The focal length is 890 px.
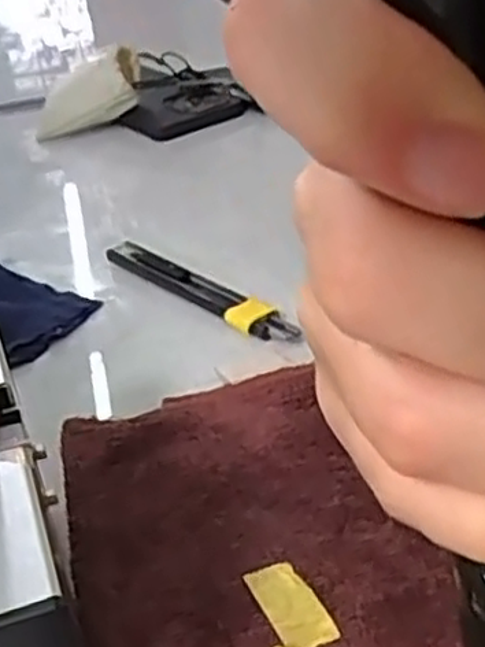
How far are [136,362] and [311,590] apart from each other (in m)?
0.165

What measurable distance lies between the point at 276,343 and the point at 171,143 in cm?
29.6

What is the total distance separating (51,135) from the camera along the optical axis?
669mm

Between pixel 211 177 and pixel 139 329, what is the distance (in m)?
0.215

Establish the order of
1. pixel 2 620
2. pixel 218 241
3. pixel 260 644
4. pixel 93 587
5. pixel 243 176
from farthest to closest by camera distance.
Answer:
pixel 243 176, pixel 218 241, pixel 93 587, pixel 260 644, pixel 2 620

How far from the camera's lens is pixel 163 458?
0.321m

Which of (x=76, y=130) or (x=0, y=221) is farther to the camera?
(x=76, y=130)

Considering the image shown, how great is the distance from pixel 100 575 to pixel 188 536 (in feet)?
0.099

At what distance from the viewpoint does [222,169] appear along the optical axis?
0.623 metres

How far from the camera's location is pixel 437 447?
0.394 ft

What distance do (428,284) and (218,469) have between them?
0.214 m

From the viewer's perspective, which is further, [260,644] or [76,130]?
[76,130]

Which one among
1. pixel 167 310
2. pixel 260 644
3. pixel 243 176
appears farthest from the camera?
pixel 243 176

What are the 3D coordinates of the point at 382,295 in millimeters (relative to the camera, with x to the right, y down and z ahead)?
(18, -4, 113)

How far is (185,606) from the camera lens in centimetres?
26.2

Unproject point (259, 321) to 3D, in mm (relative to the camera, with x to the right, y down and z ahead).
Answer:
(8, -1, 402)

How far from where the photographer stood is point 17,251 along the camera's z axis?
506 mm

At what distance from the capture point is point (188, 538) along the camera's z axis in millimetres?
286

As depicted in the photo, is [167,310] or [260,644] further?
[167,310]

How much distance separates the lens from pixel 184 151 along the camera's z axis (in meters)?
0.649

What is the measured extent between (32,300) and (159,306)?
6.2 centimetres

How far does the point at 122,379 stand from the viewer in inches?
15.12

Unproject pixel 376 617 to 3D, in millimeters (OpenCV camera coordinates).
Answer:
(38, 83, 249)
